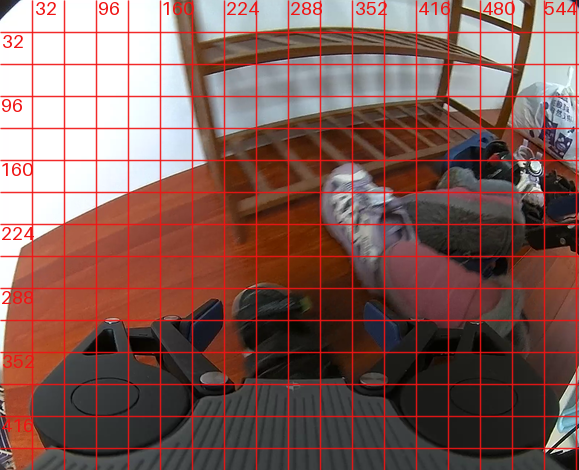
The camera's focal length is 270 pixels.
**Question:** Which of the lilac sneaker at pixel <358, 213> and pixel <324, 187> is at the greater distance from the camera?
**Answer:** pixel <324, 187>

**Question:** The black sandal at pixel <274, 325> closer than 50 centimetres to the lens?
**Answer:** Yep

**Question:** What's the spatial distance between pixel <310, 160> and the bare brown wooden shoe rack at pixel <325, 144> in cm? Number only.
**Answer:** 5.9

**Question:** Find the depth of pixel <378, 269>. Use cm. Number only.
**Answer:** 28.3

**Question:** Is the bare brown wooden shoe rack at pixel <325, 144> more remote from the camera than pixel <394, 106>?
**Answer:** Nope

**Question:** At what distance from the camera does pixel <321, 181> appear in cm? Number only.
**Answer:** 38.3

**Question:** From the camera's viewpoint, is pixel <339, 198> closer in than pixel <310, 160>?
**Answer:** Yep

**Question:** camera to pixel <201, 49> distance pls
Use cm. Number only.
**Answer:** 18.4

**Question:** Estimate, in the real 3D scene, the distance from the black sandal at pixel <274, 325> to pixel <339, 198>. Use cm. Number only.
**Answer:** 18.5

